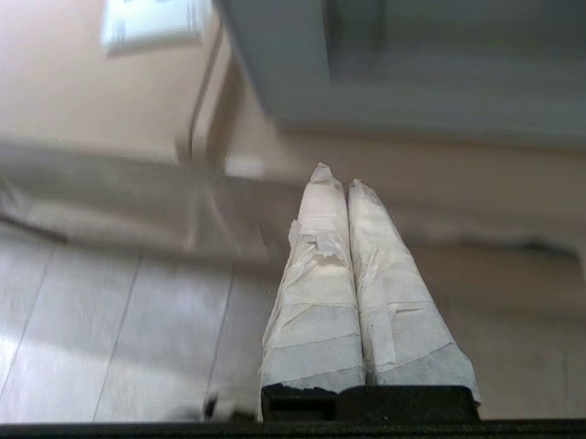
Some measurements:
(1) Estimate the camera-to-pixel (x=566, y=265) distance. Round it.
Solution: Roughly 0.8 meters.
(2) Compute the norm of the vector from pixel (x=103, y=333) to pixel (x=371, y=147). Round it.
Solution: Estimated: 1.3 meters.
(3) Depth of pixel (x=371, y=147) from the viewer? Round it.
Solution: 0.4 meters.
